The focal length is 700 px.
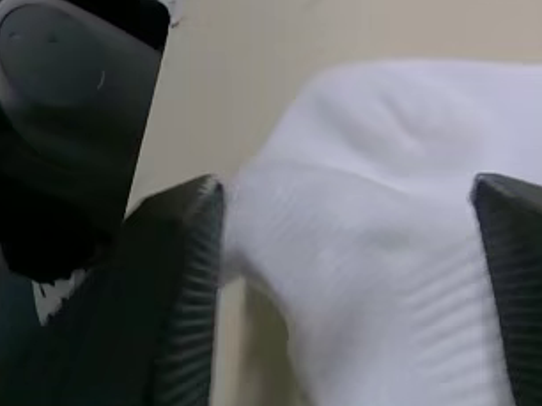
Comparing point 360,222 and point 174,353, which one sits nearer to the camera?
point 174,353

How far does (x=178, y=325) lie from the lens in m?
0.069

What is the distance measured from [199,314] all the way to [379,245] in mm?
43

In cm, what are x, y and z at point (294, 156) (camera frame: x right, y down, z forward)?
(0.5, -0.9, 13.3)

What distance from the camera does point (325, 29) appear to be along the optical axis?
6.40 inches

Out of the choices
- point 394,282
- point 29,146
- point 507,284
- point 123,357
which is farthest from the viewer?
point 29,146

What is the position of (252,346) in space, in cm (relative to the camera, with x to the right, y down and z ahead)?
(-0.3, 2.3, 11.8)

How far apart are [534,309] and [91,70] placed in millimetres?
318

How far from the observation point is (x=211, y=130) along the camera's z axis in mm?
149

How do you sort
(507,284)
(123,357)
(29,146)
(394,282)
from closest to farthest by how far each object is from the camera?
(123,357) < (507,284) < (394,282) < (29,146)

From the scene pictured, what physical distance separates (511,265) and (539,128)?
0.198 feet

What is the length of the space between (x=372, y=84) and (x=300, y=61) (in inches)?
0.90

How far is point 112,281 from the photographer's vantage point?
0.071 meters

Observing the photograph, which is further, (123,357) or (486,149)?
(486,149)

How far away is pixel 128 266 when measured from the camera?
0.072m

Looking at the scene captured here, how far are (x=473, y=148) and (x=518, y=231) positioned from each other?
0.147 ft

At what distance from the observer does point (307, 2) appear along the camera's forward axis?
168mm

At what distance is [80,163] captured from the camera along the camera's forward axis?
1.217 ft

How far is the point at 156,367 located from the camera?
6.1cm

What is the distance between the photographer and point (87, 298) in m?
0.069

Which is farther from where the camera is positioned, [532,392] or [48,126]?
[48,126]

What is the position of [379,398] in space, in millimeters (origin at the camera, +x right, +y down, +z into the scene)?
(17, 30, 111)
